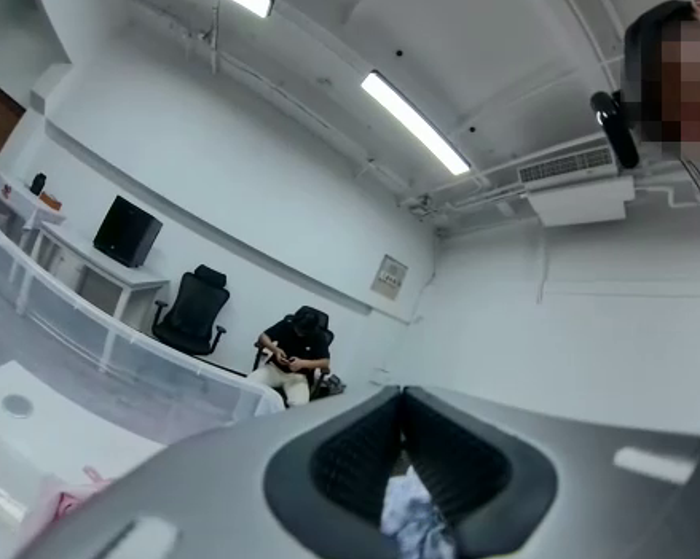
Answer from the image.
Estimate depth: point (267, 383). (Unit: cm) 181.1 cm
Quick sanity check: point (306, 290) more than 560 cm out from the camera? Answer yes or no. no
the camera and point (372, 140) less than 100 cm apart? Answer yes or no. no
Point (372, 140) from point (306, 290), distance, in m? 1.996 m
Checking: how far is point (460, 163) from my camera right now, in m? 1.865 m
